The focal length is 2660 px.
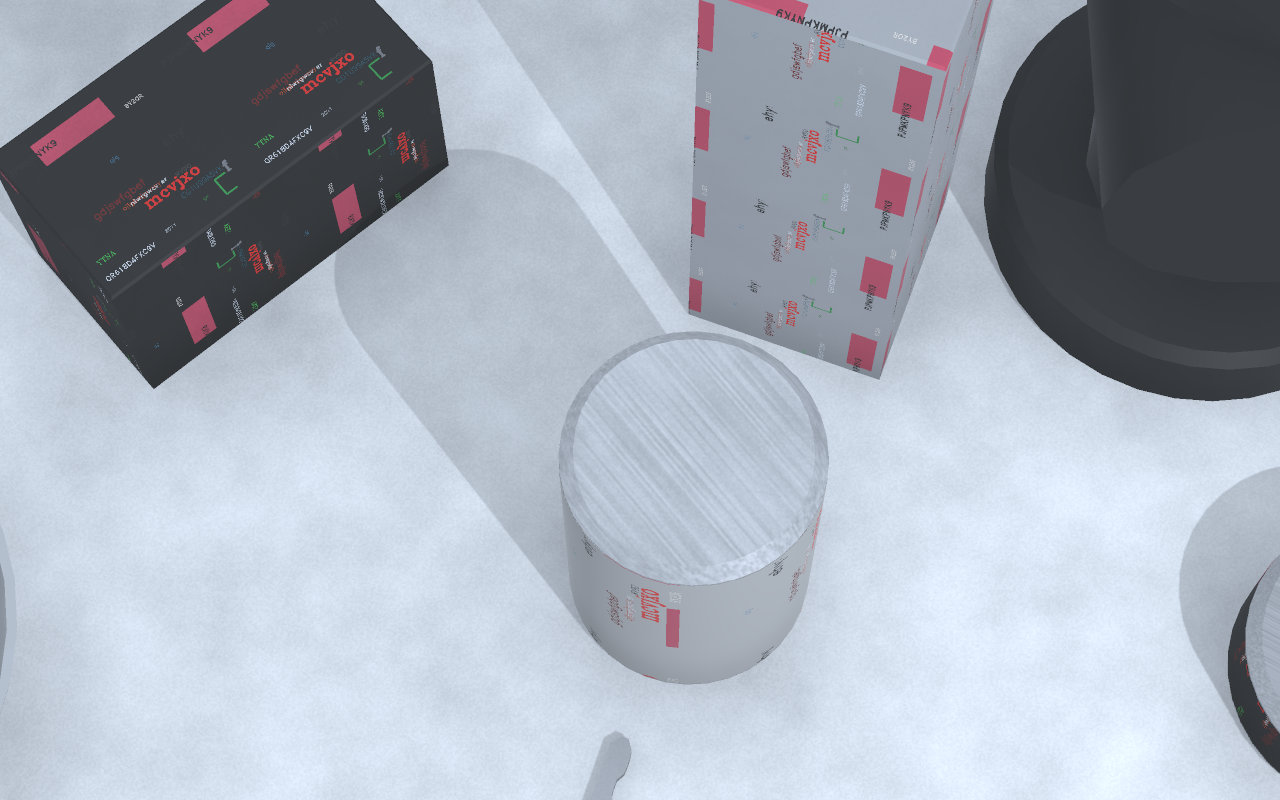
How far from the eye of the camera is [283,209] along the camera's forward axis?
81.7 centimetres

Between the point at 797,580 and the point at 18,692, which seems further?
the point at 18,692

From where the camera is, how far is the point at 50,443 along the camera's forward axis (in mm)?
845

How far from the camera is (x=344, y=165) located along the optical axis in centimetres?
82.4

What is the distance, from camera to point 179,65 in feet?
2.660

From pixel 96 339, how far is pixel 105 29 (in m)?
0.113

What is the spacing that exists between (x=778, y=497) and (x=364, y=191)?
0.201 metres

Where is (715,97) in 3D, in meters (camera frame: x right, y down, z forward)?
(0.020, -0.081, 0.715)

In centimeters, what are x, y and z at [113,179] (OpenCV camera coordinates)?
(-15.7, -6.6, 79.7)

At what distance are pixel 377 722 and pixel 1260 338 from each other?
295 millimetres

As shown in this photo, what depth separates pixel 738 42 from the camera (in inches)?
26.88

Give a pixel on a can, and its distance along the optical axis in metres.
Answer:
(691,504), 0.720 metres

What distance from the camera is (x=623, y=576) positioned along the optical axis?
0.726 meters

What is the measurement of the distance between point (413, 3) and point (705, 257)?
0.159m

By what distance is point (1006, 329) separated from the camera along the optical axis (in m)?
0.857

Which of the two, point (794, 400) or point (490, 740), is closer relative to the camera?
point (794, 400)

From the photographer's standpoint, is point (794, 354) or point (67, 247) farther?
point (794, 354)

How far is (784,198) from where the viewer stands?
75.6cm
